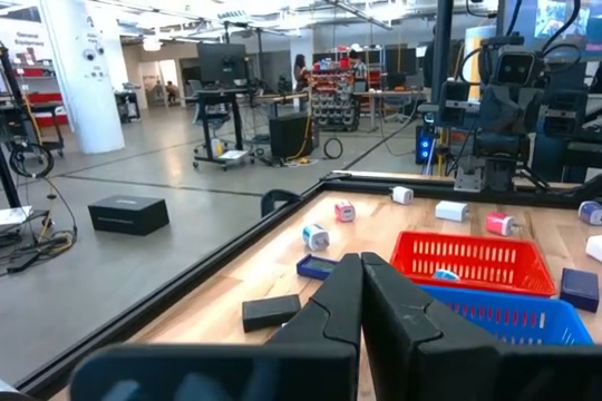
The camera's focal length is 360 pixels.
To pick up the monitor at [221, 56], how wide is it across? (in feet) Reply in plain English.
Measured across, the monitor at [221, 56] comes to 1.5ft.
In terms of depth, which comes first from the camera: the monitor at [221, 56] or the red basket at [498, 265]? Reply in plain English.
From the camera's viewpoint, the closer of the monitor at [221, 56] and the red basket at [498, 265] is the red basket.
